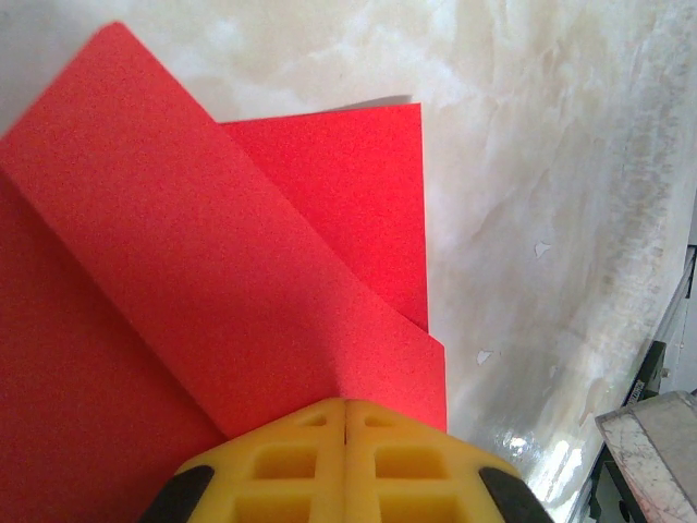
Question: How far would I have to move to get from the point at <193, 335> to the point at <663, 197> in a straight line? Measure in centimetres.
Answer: 39.9 centimetres

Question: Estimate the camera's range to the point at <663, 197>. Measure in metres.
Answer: 0.341 metres, roughly.

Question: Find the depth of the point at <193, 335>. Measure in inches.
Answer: Looks like 2.7 inches.

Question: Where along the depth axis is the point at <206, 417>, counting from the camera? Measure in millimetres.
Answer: I'd estimate 72 millimetres.

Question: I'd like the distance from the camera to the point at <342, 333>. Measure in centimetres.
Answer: Estimated at 8.8 centimetres.

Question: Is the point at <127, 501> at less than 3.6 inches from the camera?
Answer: Yes

